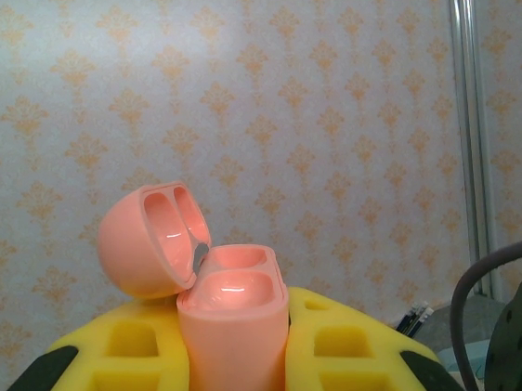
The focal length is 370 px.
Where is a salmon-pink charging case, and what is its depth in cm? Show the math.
Pixel: (150, 234)
Edges: (134, 191), (172, 294)
Size in pixels = √((172 − 134)² + (294 − 191)²) = 110 px
Real size ≈ 2.3 cm
Distance = focal length × real size / size in pixels = 370 × 2.3 / 110 = 7.7 cm
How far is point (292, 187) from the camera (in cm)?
66.0
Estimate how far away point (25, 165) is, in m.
0.51
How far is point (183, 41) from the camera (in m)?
0.58
